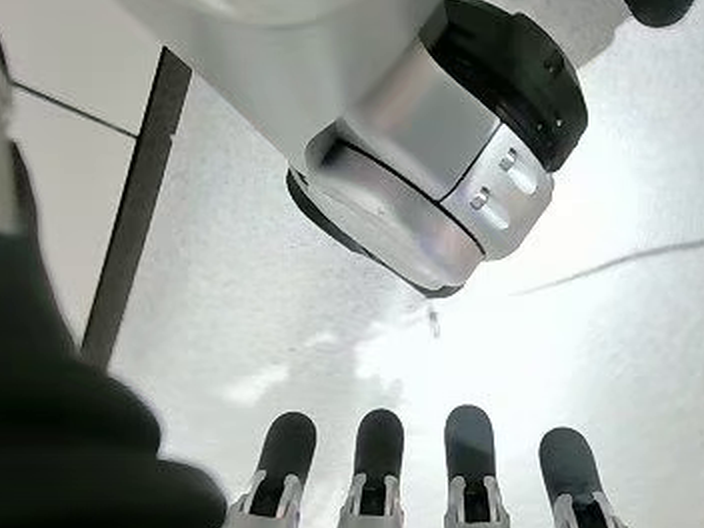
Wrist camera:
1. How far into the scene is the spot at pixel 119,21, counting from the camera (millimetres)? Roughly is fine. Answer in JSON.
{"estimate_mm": 473}
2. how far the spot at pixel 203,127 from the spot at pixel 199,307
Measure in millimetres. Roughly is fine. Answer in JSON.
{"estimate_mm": 157}
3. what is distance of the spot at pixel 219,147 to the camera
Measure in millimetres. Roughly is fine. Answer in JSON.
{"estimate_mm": 571}
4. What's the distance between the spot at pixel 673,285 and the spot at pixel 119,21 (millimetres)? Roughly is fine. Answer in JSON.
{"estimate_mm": 493}
